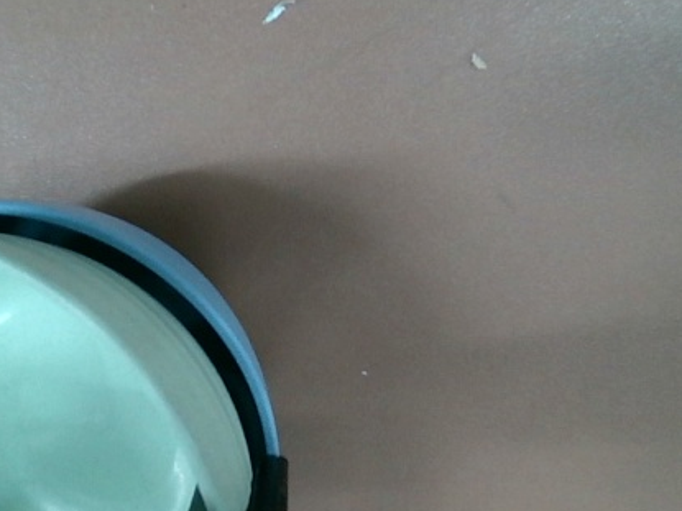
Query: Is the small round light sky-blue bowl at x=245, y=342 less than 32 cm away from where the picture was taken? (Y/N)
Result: Y.
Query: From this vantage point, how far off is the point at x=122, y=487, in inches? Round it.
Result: 7 in.
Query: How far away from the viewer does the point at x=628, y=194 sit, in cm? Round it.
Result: 18 cm.
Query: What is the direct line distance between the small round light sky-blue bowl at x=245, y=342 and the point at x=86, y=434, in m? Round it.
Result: 0.06 m.
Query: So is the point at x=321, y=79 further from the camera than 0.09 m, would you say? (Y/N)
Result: Y.
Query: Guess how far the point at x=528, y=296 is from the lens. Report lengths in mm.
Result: 193 mm.
